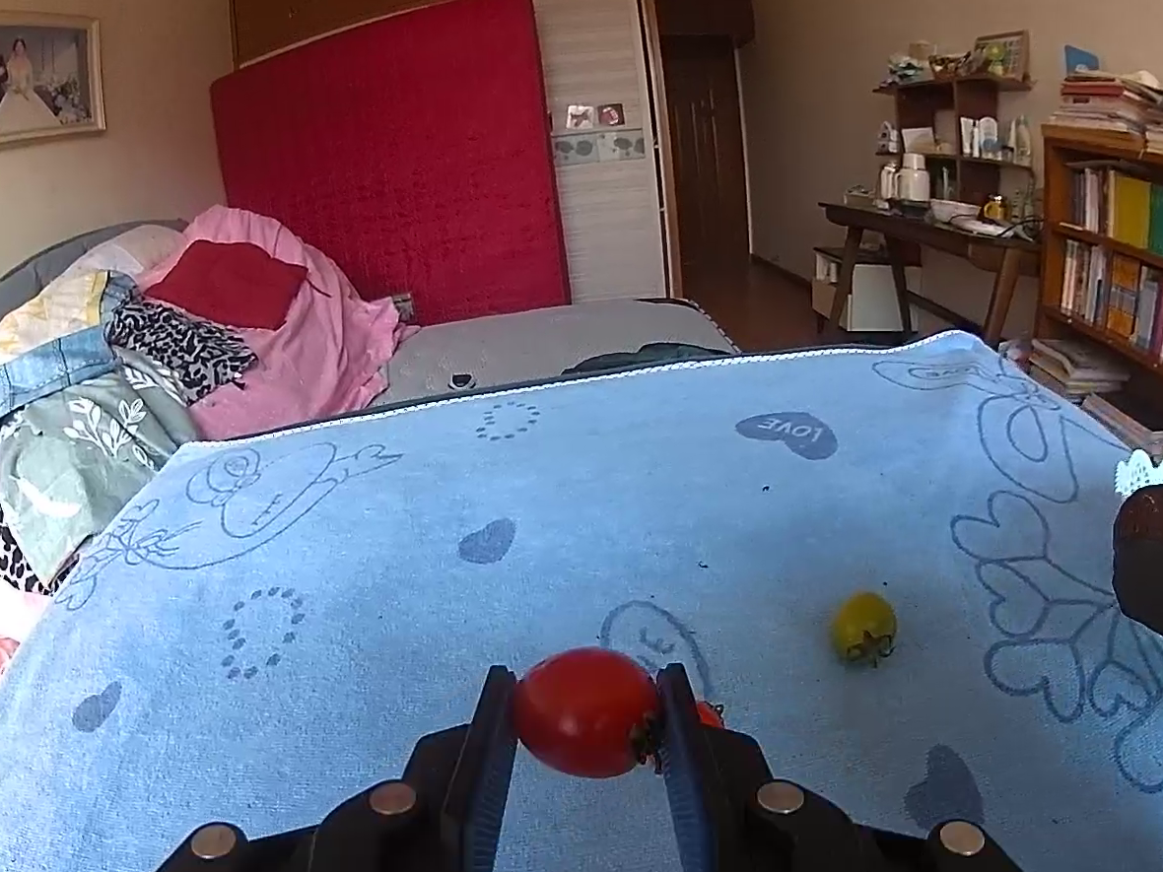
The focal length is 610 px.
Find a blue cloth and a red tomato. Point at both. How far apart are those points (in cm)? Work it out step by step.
Blue cloth: at (305, 600), depth ≈ 29.1 cm
Red tomato: at (583, 711), depth ≈ 10.6 cm
Difference in the image plane ≈ 14.6 cm
Depth difference = 29.1 - 10.6 = 18.5 cm
Straight-line distance = √(difference in the image plane² + depth difference²) = √(14.6² + 18.5²) = 23.6 cm
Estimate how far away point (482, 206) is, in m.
2.632
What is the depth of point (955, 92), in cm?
144.4
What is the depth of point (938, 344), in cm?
52.2
